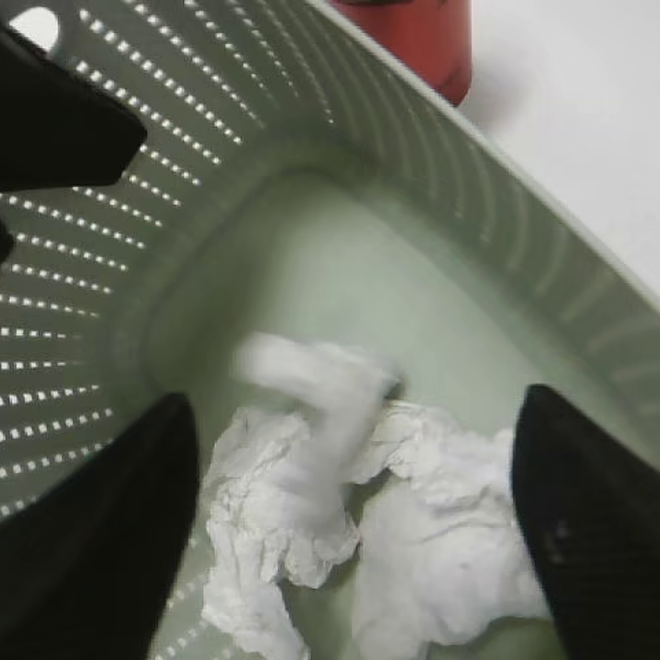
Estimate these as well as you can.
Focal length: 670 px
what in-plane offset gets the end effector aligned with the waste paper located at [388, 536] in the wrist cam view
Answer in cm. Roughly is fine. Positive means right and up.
[1, -10]
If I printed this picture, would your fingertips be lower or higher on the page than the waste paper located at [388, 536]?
higher
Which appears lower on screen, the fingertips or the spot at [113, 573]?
the spot at [113, 573]
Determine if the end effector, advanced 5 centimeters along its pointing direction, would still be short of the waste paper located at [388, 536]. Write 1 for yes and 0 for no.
1
